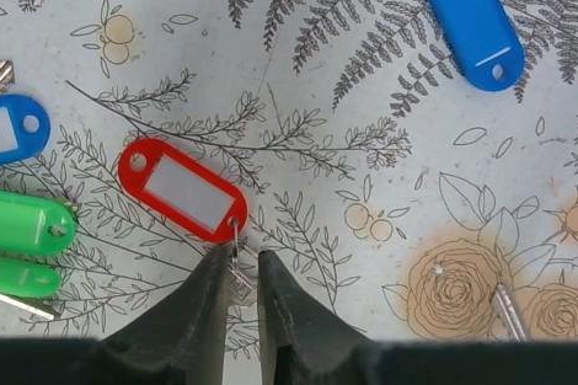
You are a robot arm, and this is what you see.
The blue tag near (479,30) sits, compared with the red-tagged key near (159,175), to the right in the photo.
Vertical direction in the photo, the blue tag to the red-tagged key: down.
